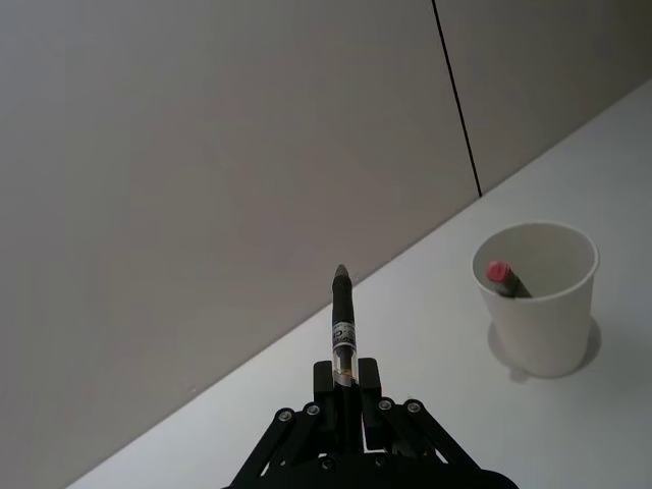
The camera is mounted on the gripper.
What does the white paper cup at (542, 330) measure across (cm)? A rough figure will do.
Looks like 8 cm.
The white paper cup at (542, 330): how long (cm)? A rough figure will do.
Approximately 12 cm.
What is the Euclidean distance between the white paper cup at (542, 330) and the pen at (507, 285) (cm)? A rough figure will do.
4 cm or so.
